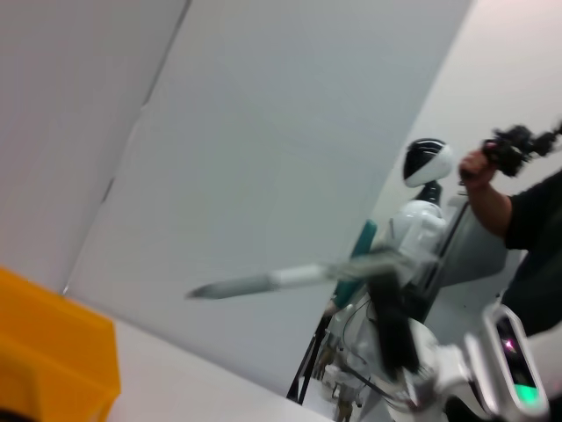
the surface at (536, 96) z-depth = 2.50 metres
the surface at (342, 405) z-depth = 1.91 metres
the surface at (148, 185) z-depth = 0.84 metres
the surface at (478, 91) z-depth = 2.52 metres
